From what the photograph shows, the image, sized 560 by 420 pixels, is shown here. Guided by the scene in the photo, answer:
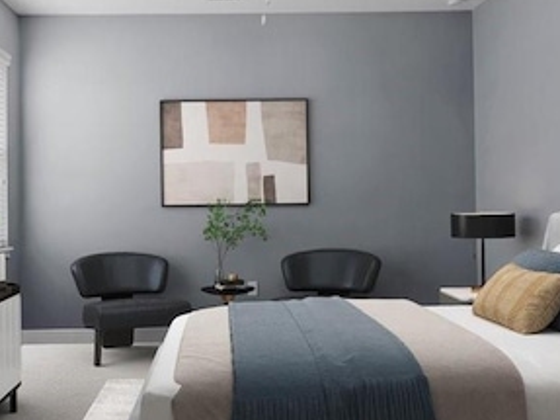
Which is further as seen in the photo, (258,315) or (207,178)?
(207,178)

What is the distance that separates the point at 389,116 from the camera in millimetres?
6430

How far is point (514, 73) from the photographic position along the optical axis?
18.4 ft

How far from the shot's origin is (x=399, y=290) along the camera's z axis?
644 centimetres

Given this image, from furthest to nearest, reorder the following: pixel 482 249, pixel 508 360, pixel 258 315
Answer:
pixel 482 249 > pixel 258 315 > pixel 508 360

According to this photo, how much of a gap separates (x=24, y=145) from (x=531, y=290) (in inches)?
171

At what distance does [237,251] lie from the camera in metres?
6.33

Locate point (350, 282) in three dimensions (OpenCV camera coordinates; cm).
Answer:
(56, 59, 607)

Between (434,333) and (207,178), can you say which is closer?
(434,333)

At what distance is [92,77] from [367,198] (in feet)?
8.44

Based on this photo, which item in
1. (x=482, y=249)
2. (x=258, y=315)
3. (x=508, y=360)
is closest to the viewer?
(x=508, y=360)

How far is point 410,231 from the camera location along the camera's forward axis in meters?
6.45

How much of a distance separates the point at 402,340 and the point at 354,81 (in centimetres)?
364

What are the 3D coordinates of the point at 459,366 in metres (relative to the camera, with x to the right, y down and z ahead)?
(0.67, 0.58, 2.83)

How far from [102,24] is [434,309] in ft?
12.2

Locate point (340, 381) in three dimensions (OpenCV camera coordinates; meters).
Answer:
(0.22, 0.63, 2.73)

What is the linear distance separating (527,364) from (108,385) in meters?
2.84

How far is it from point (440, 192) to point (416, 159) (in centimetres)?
35

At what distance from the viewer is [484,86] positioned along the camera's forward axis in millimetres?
6220

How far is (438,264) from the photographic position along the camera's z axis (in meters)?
6.46

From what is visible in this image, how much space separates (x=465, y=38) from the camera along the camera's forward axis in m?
6.48

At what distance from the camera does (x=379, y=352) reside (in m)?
2.94

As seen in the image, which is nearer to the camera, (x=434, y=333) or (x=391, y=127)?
(x=434, y=333)
